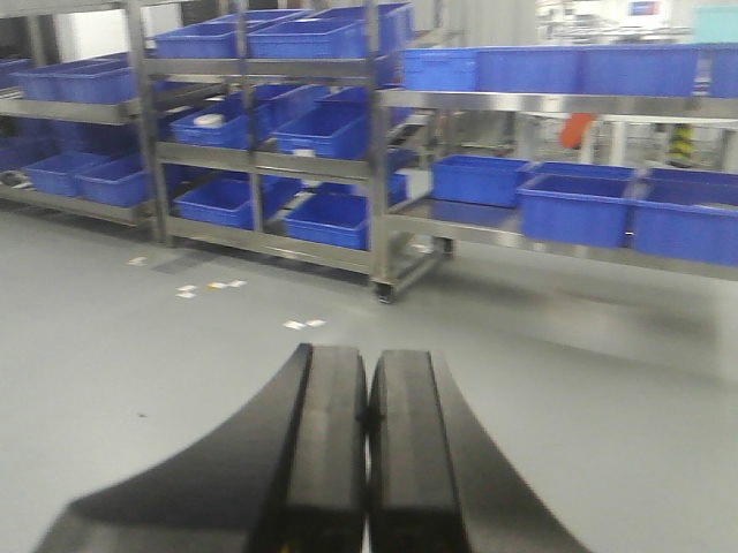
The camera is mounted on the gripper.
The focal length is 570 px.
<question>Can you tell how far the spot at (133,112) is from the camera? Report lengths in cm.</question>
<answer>287.6</answer>
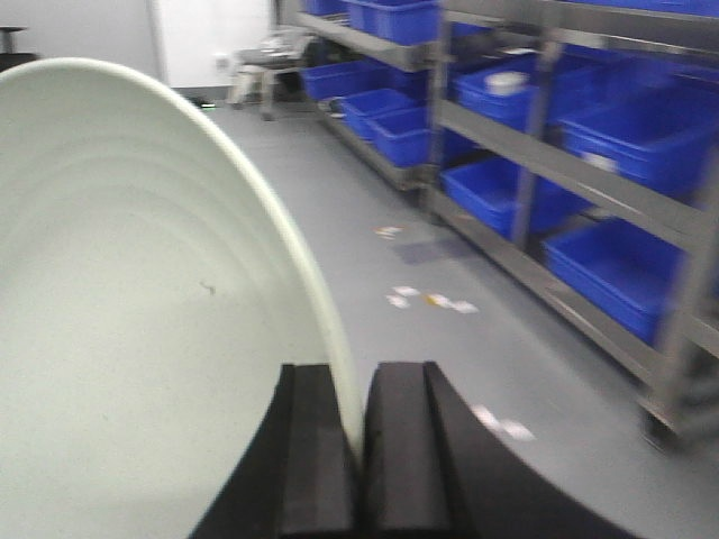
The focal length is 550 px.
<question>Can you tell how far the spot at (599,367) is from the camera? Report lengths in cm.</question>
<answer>165.3</answer>
